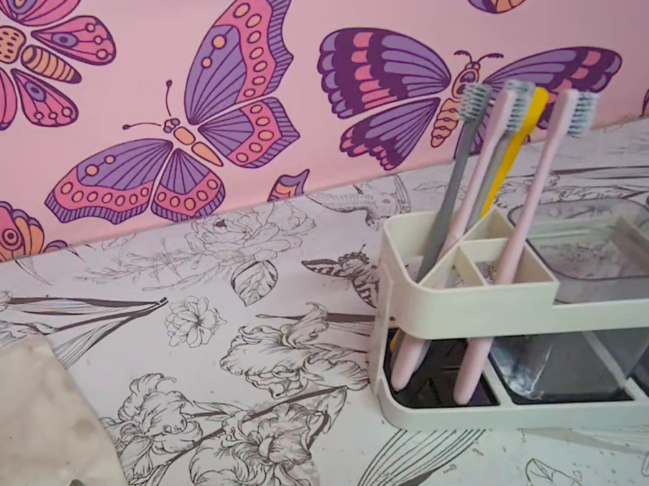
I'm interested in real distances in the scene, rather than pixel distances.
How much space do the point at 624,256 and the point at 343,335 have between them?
181 mm

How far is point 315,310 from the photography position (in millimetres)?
446

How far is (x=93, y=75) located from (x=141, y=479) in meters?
0.386

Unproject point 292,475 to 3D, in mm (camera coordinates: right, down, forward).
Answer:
(-21, 144, 314)

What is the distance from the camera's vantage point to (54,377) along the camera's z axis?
1.130ft

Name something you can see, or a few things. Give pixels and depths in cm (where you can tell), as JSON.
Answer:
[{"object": "white rectangular plastic toothbrush holder", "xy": [476, 305], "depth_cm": 29.7}, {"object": "pale pink toothbrush", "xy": [538, 191]}, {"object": "clear-grey square cup", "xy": [598, 257]}, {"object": "slim grey toothbrush", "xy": [455, 180], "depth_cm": 34.6}, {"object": "yellow toothbrush", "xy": [521, 135], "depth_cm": 33.3}, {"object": "flat off-white fabric glove", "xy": [20, 472], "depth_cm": 27.5}]

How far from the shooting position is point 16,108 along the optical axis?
462 mm

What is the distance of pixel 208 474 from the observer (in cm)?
30.7

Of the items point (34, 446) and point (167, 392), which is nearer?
point (34, 446)

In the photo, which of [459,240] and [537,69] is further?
[537,69]

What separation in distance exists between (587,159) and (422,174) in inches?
6.87

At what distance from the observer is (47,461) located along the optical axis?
28.4 centimetres

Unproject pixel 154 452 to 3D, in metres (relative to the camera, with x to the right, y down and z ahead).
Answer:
(-0.120, 0.140, 0.316)

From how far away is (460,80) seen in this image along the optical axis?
66.4cm

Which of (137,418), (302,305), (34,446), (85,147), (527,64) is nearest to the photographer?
(34,446)

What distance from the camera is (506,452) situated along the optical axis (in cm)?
34.3

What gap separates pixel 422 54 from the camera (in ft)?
2.059

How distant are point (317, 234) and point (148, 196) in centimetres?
20.8
